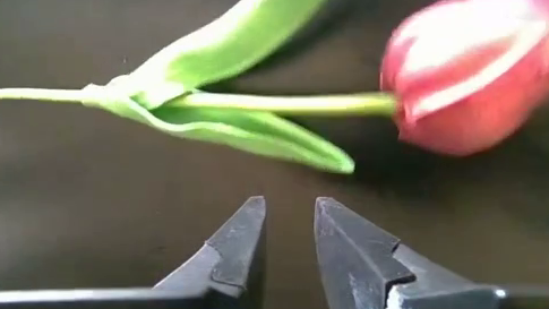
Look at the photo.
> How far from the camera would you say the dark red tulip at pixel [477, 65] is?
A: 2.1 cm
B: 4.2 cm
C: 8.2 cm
C
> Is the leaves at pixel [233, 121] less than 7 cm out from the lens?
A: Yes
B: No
B
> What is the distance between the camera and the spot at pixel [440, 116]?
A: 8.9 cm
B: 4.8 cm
A
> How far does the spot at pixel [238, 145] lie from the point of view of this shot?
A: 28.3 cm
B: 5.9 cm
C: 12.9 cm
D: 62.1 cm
C
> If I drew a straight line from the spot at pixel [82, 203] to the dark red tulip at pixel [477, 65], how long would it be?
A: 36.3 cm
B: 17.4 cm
B
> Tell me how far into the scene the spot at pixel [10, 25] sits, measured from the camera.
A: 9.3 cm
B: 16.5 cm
B
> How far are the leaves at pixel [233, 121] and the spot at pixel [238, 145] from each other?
1.0 cm
